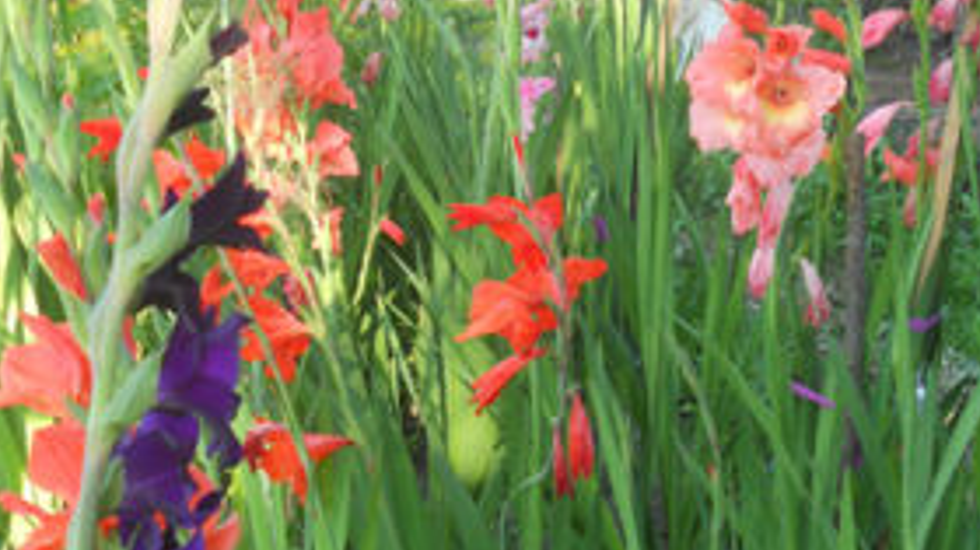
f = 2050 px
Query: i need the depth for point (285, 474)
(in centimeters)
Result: It's 111.8 centimeters away.
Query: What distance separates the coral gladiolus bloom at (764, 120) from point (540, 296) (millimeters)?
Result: 252 millimeters or so.
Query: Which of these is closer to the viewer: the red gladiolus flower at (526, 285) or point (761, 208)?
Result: The red gladiolus flower at (526, 285) is closer.
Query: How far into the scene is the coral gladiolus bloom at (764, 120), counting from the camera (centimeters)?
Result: About 144.9 centimeters from the camera.
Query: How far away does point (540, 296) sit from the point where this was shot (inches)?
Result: The camera is 51.2 inches from point (540, 296).
